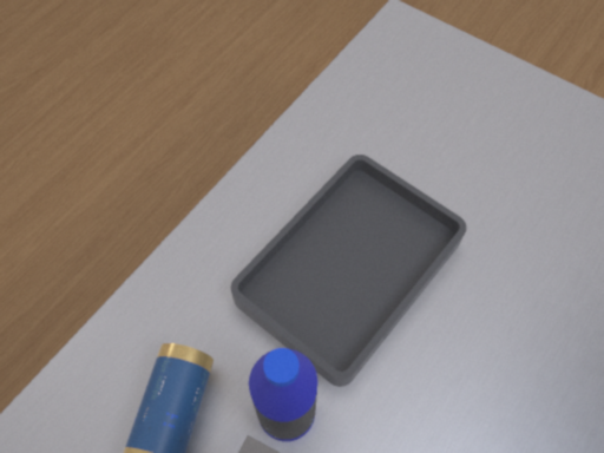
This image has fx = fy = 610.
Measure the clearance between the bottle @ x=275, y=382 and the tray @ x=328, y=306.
around 2.3 cm
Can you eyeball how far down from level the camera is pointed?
around 61°
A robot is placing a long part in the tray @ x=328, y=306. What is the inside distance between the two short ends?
around 24.1 cm
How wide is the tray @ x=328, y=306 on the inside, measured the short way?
around 16.0 cm
